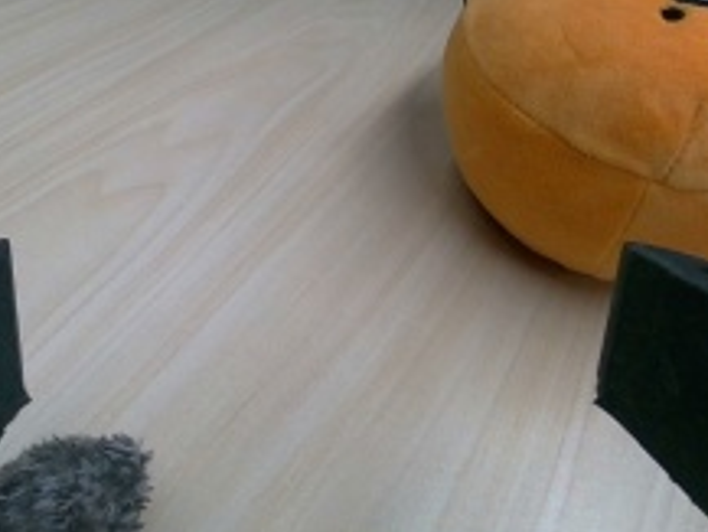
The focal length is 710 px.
**Along the optical axis, what's the offset from the plush located at (657, 89) to the spot at (468, 301)? Roughly is fine. Answer in a sentence.**
The front-to-back separation from the plush located at (657, 89) back to the spot at (468, 301) is 0.05 m.

**What is the direct line distance between the spot at (145, 57) and the plush located at (657, 89)? Roughly is fine. Answer in a sentence.**
Measured point to point, the spot at (145, 57) and the plush located at (657, 89) are 0.20 m apart.

**Check: the spot at (631, 530) nearer than 0.1 m to camera? (yes/no)**
No

**How far does the spot at (611, 386) lie from the point of view of this shot? Roughly is fine. Answer in a sentence.**
The depth of the spot at (611, 386) is 0.10 m.

**what is distance of the spot at (168, 399) to the camera
Roughly is fine. Answer in a sentence.**
Measured from the camera, the spot at (168, 399) is 0.19 m away.

**Give the depth of the spot at (21, 226) relative to the camera. Roughly is fine. Answer in a sentence.**
The spot at (21, 226) appears at a camera distance of 0.22 m.

**the depth at the spot at (145, 57)? Roughly is fine. Answer in a sentence.**
As far as I can tell, the spot at (145, 57) is 0.30 m from the camera.

**How far is the spot at (468, 301) to the spot at (611, 386)? Roughly is fine. Answer in a sentence.**
The Euclidean distance from the spot at (468, 301) to the spot at (611, 386) measures 0.14 m.

